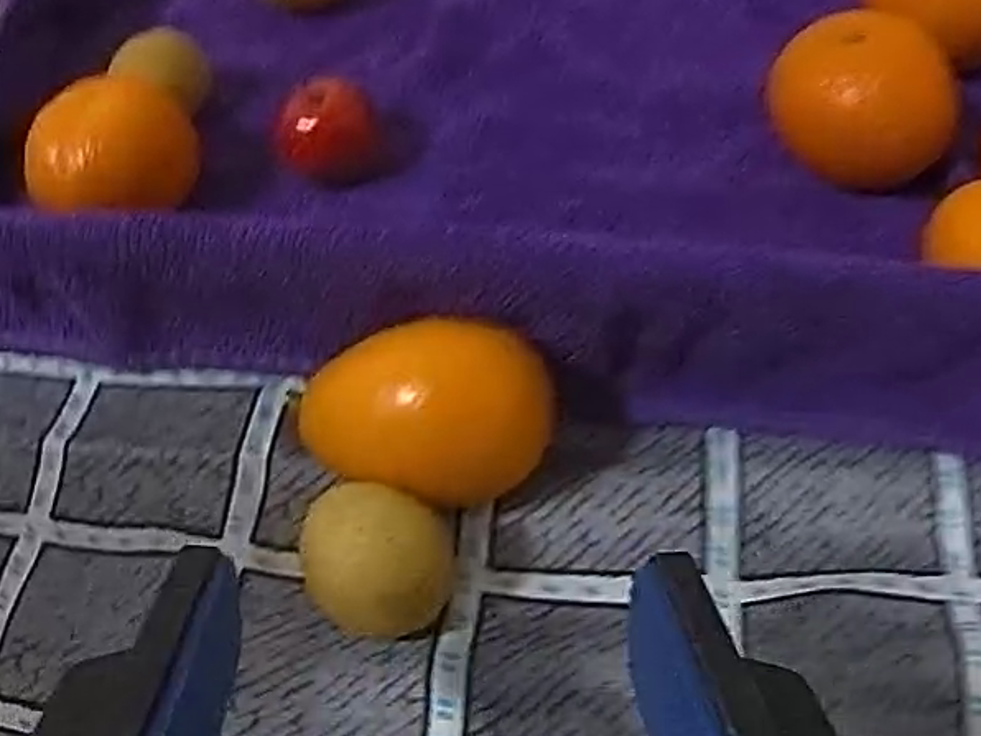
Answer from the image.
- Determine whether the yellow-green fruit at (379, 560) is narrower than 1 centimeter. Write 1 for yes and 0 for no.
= 0
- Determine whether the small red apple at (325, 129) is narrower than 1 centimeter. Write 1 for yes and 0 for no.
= 0
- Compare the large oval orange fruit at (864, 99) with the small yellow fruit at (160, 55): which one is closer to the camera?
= large oval orange fruit
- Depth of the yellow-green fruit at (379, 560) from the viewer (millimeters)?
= 150
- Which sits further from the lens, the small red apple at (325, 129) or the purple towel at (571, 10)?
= purple towel
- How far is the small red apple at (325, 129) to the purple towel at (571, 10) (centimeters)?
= 9.0
